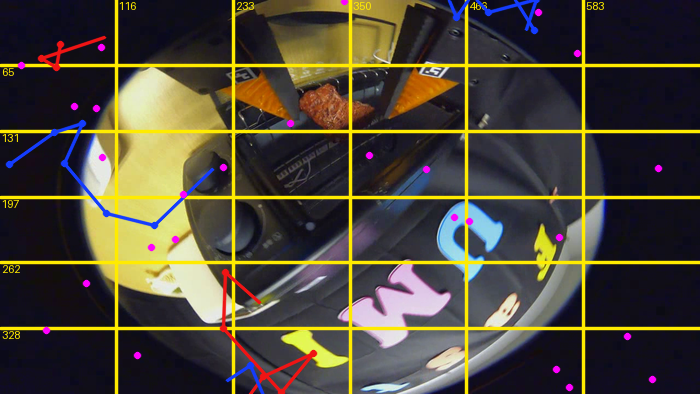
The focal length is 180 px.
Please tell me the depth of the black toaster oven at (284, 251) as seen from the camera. roughly 83 mm
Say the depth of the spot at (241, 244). roughly 80 mm
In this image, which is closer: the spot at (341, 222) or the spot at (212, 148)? the spot at (341, 222)
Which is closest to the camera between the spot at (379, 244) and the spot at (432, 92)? the spot at (432, 92)
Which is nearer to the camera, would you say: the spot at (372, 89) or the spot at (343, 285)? the spot at (372, 89)
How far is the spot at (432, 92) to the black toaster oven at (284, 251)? roughly 141 mm
